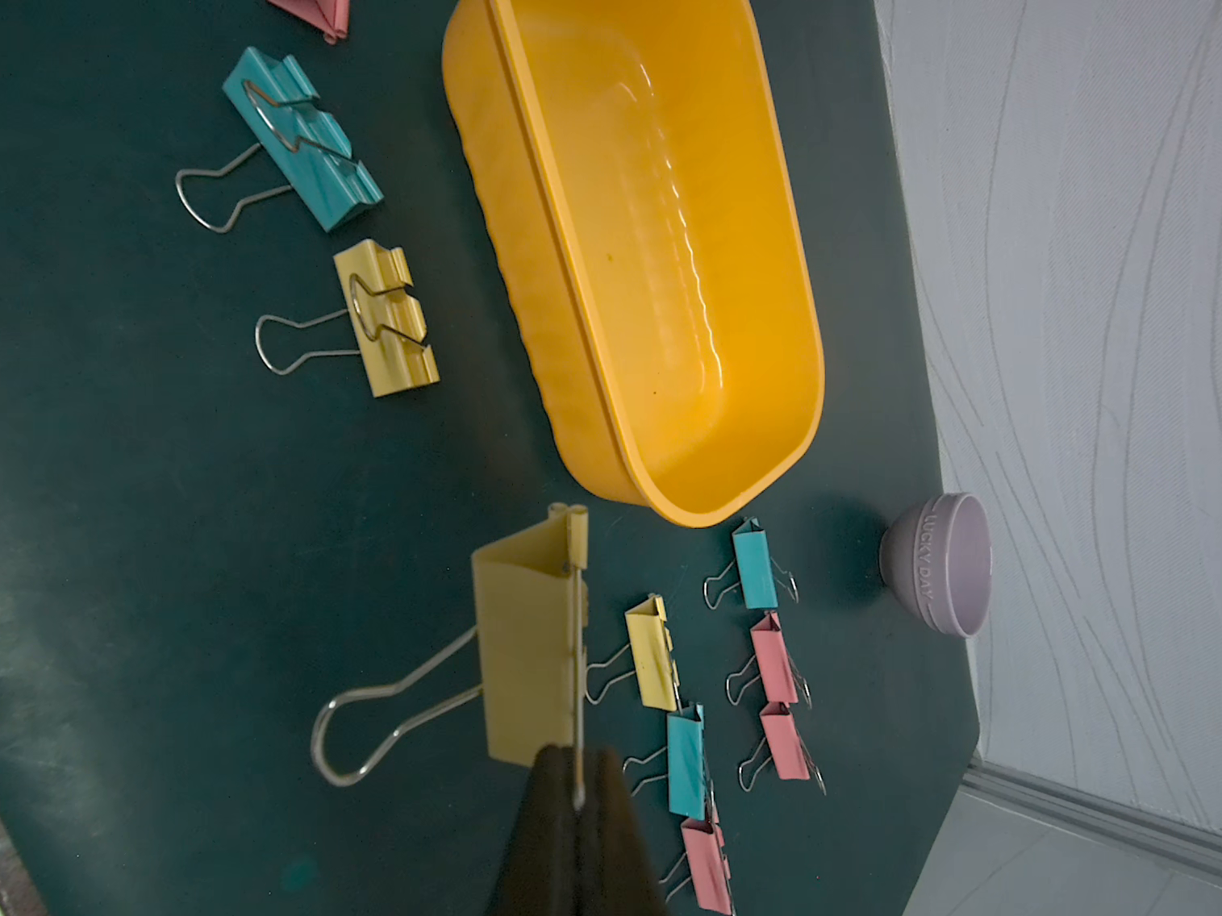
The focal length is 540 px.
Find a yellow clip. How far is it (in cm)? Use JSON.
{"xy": [374, 270], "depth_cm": 20.1}
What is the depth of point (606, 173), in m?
0.30
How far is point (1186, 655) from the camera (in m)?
0.53
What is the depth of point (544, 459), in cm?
27.3
